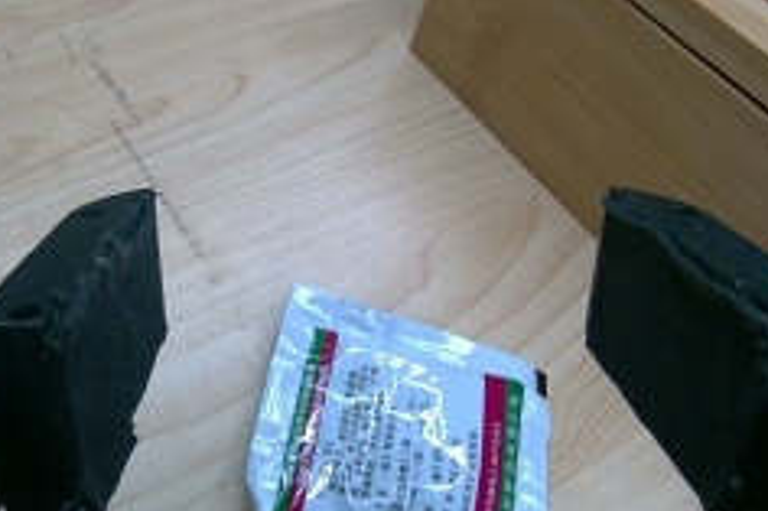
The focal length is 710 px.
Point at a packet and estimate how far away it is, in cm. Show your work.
Location: (395, 463)
Endpoints: (263, 401), (544, 481)
Size in pixels = sqrt((544 - 263)^2 + (481 - 401)^2) = 292 px
Real size ≈ 7.9 cm
Distance = focal length * real size / size in pixels = 710 * 7.9 / 292 = 19.2 cm
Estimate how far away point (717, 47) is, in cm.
19.4
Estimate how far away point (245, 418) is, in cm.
18.8
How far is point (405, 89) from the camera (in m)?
0.28
